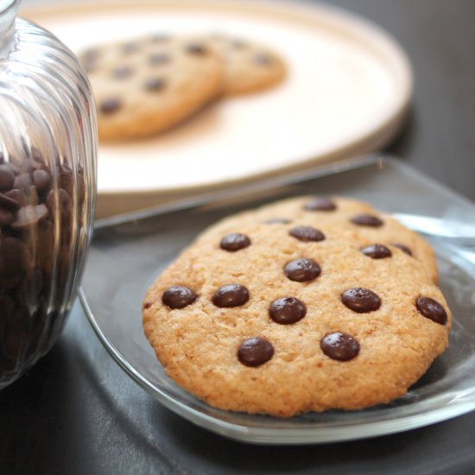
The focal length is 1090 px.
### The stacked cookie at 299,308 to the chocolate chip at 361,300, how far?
around 16 millimetres

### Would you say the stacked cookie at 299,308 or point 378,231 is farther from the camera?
point 378,231

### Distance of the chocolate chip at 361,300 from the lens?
around 279 millimetres

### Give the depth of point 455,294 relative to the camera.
around 300 millimetres

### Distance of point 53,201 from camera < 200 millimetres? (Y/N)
N

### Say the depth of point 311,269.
around 290 millimetres

